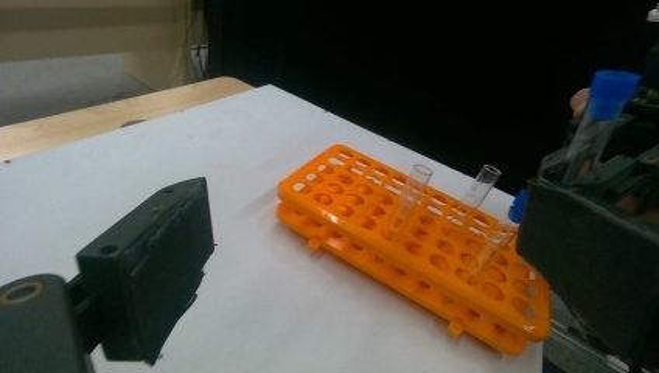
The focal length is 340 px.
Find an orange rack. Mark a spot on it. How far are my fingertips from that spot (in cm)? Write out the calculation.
Where the fingertips would meet: pixel (359, 192), depth ≈ 11.2 cm
Orange rack: pixel (339, 193), depth ≈ 32.9 cm
Ahead = object depth - fingertip depth = 32.9 - 11.2 = 21.7 cm
Right of the fingertips ≈ 0.0 cm
Down from the fingertips ≈ 0.5 cm
Straight-line distance = sqrt(ahead^2 + right^2 + down^2) = sqrt(21.7^2 + 0.0^2 + 0.5^2) = 21.7 cm
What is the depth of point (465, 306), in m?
0.27
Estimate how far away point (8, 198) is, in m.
0.29
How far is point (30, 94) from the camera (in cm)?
163.2
